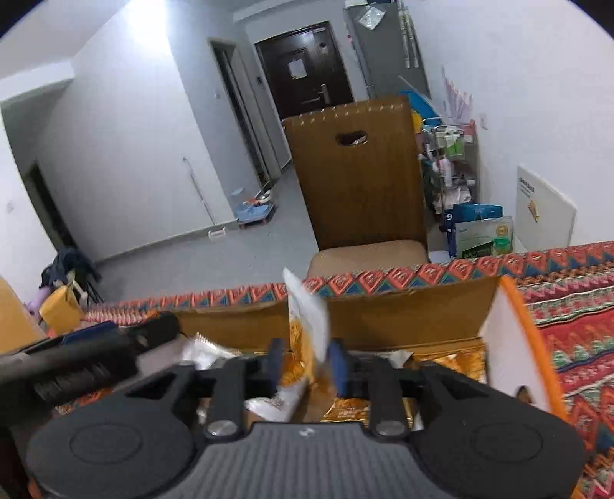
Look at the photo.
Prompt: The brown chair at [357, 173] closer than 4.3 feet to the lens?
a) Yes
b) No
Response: a

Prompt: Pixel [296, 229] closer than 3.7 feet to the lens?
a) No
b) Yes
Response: a

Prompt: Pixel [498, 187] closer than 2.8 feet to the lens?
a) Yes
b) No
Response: b

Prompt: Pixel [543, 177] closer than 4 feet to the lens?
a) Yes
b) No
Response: a

